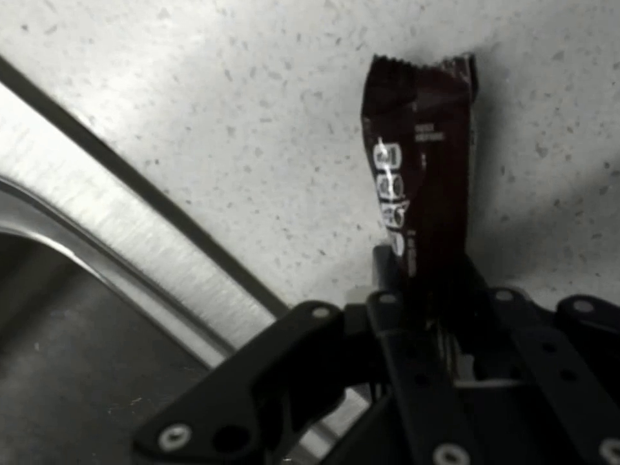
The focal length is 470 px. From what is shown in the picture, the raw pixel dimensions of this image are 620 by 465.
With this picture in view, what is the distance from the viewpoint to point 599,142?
0.481ft

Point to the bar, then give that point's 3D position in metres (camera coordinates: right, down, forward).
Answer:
(426,162), at (0.032, -0.019, 0.126)

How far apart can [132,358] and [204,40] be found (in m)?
0.289

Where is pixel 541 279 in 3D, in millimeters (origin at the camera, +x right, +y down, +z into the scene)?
(84, 17, 168)

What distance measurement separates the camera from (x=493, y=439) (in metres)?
0.080

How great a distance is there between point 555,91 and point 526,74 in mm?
11

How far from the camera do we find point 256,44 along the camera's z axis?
14.9 cm

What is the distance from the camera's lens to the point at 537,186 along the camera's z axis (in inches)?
6.09

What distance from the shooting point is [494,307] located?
11.7cm

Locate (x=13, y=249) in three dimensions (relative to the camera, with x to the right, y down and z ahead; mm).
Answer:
(-169, 10, 278)

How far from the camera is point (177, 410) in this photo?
0.291ft

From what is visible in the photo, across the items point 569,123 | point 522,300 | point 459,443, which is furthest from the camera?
point 569,123

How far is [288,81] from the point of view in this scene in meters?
0.152

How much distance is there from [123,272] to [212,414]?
118mm

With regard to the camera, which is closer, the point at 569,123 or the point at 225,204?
the point at 569,123

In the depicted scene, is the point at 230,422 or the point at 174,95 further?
the point at 174,95

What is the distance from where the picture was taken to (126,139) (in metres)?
0.167

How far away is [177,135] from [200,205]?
2.6 cm
